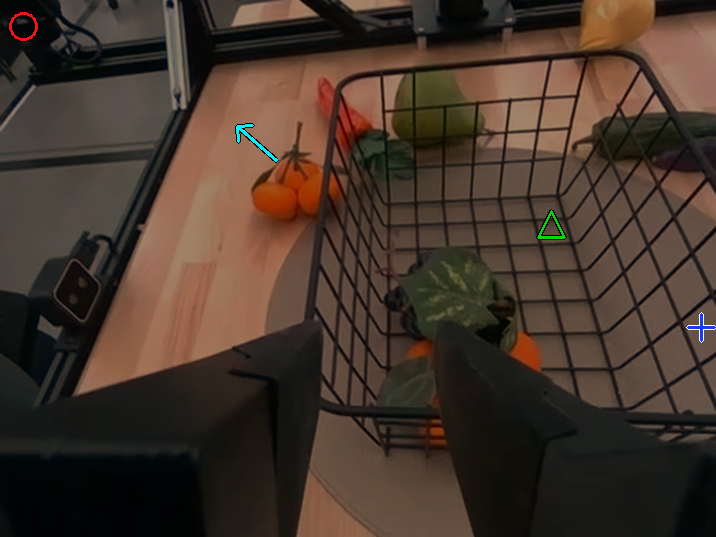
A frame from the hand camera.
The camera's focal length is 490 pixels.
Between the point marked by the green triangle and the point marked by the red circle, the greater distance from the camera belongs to the point marked by the red circle.
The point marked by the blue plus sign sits 33.8 cm from the camera.
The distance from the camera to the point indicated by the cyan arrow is 58.7 cm.
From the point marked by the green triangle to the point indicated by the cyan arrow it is 37.9 cm.
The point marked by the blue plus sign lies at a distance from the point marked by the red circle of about 83.5 cm.
